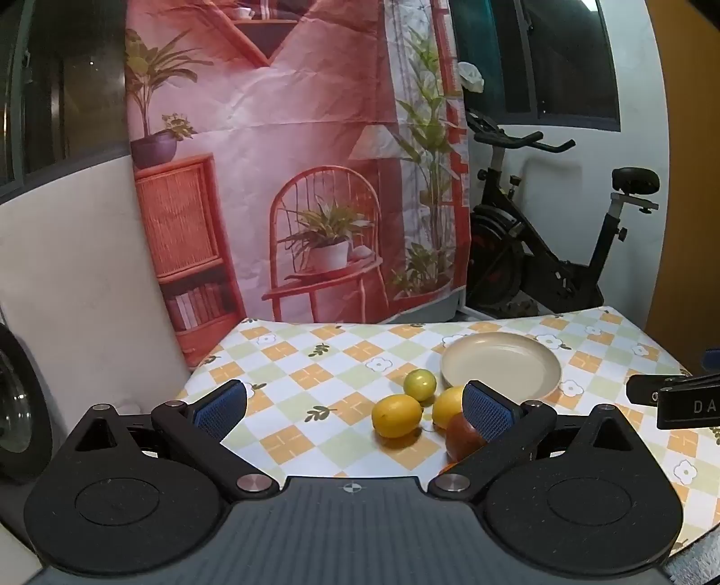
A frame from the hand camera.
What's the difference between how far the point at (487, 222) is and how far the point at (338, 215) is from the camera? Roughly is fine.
380 mm

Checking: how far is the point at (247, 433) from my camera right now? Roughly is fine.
436 mm

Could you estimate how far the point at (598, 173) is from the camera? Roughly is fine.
1136 mm

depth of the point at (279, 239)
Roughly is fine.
966 mm

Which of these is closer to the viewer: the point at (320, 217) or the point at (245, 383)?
the point at (245, 383)

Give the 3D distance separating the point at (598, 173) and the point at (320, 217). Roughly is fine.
1255 mm

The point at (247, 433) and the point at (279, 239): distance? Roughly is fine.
652 mm

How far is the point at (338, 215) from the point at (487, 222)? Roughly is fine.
772 mm

